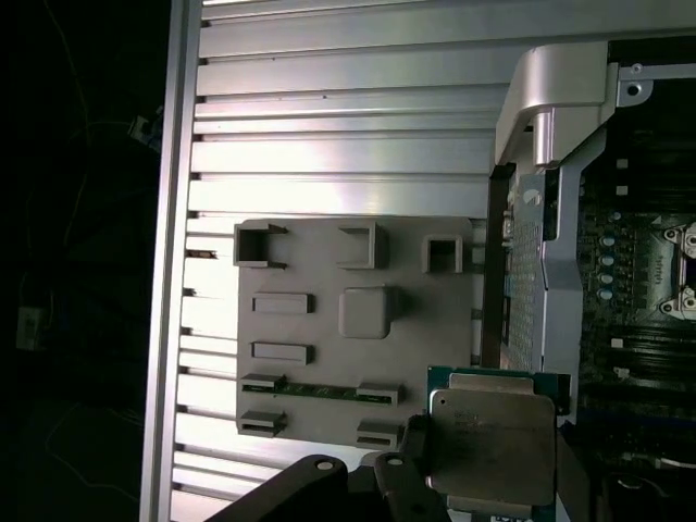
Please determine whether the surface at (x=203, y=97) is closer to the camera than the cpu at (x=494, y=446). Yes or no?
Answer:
no
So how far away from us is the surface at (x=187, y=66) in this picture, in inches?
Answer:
16.0 in
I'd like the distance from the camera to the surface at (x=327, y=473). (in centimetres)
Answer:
10.4 cm
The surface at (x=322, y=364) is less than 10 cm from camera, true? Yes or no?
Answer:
no
